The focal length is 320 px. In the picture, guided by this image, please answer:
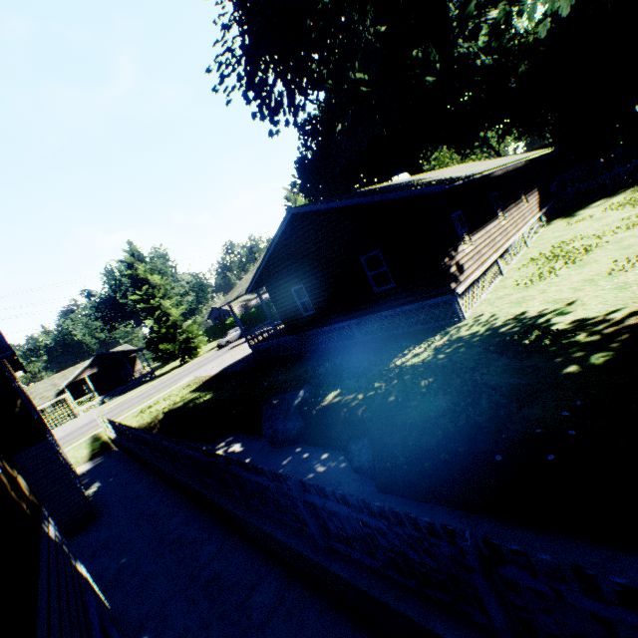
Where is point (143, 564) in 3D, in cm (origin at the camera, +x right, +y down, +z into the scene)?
(-447, 624, 810)

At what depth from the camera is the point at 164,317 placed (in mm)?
45594

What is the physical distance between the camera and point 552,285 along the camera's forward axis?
10.8 metres

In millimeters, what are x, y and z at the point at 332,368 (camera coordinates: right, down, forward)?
(544, 1995, 12898)

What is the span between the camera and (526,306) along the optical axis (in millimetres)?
10055

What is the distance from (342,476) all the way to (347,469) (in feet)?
0.78

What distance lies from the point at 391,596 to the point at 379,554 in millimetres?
465

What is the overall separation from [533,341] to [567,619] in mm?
6670

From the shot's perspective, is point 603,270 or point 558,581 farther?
point 603,270

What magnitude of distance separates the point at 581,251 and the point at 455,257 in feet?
18.6

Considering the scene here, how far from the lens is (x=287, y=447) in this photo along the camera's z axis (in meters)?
10.6

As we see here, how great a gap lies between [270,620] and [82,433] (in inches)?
1170

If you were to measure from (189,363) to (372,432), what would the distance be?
3995 centimetres

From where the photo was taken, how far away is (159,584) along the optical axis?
281 inches

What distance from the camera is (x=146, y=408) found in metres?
23.8

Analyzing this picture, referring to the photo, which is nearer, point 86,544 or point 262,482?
point 262,482

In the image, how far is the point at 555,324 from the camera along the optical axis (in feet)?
26.7

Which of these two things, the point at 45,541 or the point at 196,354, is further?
the point at 196,354

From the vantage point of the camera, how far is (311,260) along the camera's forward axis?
1503 centimetres

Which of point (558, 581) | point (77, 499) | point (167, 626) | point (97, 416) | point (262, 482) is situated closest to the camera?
point (558, 581)

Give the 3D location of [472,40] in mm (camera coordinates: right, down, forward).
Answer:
(4767, -8680, 9938)

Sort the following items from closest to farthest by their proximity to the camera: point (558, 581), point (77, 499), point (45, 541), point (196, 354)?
1. point (558, 581)
2. point (45, 541)
3. point (77, 499)
4. point (196, 354)

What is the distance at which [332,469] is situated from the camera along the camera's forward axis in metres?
8.32
